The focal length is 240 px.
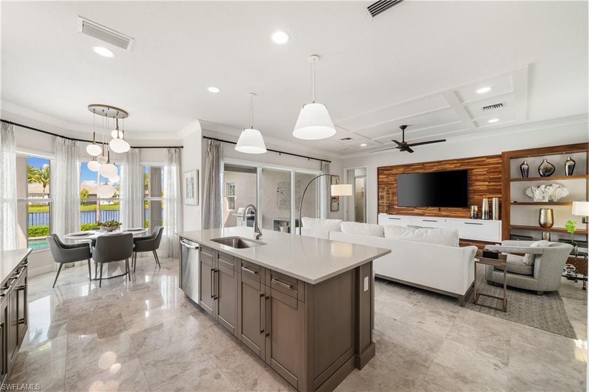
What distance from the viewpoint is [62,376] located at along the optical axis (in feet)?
6.07

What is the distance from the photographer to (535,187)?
15.9 feet

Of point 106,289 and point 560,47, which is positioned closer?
point 560,47

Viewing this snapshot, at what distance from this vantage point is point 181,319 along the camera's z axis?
269 centimetres

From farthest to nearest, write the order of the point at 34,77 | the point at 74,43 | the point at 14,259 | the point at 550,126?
1. the point at 550,126
2. the point at 34,77
3. the point at 74,43
4. the point at 14,259

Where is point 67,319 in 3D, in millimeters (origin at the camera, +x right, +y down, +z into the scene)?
(-2555, 1392, 2674)

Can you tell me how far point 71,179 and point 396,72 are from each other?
236 inches

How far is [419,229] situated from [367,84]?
83.8 inches

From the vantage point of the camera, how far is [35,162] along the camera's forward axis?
14.4 ft

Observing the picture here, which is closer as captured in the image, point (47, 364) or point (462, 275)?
point (47, 364)

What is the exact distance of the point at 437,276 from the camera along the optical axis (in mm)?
3146

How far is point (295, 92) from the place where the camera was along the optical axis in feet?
11.0

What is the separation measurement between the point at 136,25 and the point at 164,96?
1554mm

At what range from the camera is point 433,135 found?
5703 millimetres

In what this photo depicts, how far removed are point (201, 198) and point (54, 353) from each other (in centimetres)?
293

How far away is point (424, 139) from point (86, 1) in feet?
21.1

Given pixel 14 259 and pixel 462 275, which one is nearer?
pixel 14 259

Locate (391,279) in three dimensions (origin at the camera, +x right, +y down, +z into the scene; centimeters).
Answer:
(148, 127, 364)

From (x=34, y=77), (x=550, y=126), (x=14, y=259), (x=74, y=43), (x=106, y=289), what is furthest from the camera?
(x=550, y=126)

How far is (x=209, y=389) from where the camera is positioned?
1.72 metres

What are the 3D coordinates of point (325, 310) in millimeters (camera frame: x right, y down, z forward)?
(217, 805, 1679)

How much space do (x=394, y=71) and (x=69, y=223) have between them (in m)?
6.21

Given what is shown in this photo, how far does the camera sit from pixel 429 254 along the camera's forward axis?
10.5ft
